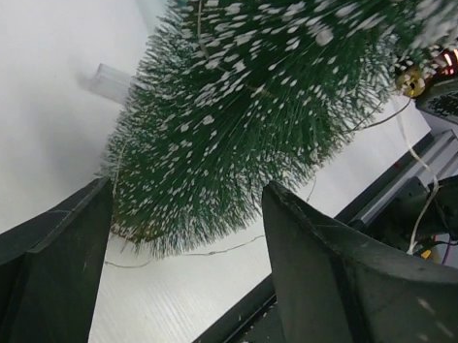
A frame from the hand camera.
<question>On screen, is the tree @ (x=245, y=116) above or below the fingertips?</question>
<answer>above</answer>
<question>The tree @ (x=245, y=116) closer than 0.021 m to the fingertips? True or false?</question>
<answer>false</answer>
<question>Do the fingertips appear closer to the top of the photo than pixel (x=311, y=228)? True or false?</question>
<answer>true</answer>
